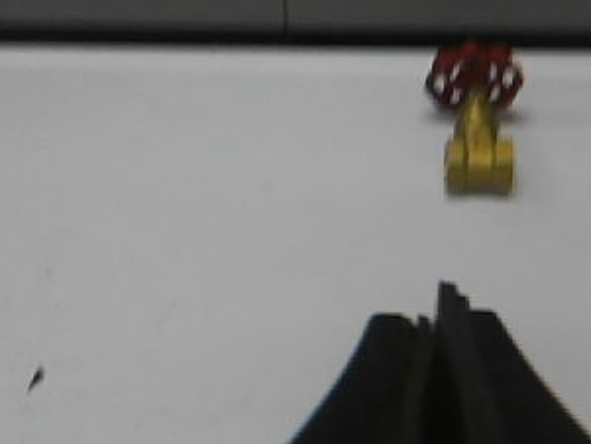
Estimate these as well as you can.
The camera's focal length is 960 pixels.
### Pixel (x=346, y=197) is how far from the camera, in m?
About 0.488 m from the camera.

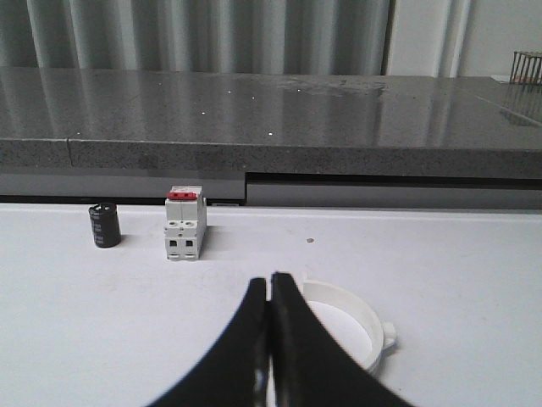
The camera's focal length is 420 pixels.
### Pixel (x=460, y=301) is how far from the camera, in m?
About 0.416 m from the camera.

